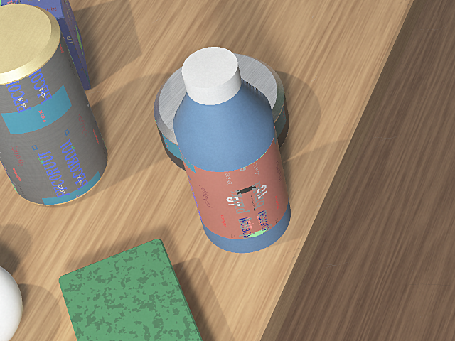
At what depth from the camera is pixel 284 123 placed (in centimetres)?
68.8

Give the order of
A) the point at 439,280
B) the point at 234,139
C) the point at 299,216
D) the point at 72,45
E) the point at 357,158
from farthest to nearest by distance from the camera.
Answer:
the point at 357,158
the point at 439,280
the point at 72,45
the point at 299,216
the point at 234,139

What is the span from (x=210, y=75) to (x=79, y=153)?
5.60 inches

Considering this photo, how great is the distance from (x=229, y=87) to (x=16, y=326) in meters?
0.19

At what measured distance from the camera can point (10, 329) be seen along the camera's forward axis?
613 mm

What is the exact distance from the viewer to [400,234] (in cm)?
139.8

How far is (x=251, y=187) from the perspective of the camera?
60.5 centimetres

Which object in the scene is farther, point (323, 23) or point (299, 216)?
point (323, 23)

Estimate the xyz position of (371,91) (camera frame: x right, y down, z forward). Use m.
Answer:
(0.096, -0.052, 0.719)

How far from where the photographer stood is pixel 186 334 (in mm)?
586

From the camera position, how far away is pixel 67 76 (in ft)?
2.09

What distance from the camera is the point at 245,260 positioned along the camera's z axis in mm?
648

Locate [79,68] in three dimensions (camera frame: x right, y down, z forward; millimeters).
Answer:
(-102, -70, 744)

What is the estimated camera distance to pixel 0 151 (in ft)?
2.18

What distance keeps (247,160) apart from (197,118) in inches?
1.45

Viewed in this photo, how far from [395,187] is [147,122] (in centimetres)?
76.9

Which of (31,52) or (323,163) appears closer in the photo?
(31,52)
